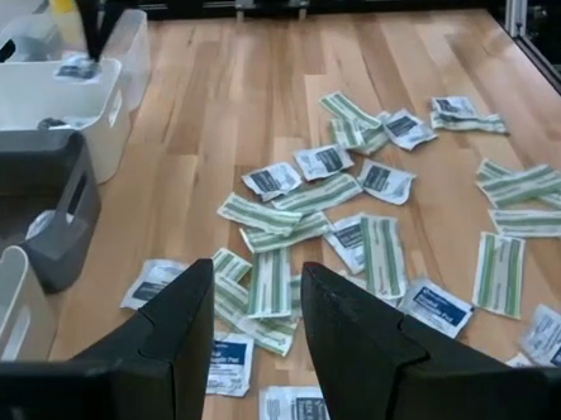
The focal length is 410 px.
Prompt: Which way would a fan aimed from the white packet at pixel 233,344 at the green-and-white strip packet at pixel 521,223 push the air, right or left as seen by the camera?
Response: right

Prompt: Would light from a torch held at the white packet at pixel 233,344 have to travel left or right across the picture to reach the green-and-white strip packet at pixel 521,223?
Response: right

